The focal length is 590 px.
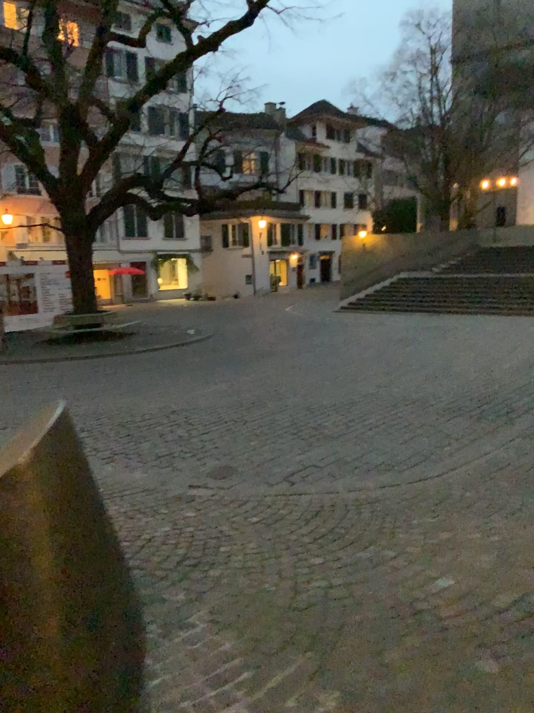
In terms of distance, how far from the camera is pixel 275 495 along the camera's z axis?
4.77 m

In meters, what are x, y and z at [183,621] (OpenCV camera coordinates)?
(-0.38, 1.27, 2.74)

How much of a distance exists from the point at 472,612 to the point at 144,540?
2016 millimetres

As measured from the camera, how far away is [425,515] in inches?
163

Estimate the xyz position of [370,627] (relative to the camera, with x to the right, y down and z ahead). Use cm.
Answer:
(47, 127, 268)

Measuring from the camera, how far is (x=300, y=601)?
9.63ft

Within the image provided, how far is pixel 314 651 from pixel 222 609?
55 cm

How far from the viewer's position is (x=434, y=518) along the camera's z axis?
4.07 meters

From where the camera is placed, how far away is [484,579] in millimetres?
3080

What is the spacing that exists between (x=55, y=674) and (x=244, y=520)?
2640 mm

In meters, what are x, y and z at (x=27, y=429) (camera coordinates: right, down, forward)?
(-0.70, 0.24, 1.73)

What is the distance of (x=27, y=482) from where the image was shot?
1.62 metres

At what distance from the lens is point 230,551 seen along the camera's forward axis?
3578mm

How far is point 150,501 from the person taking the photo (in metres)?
4.57

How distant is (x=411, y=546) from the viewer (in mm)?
3604
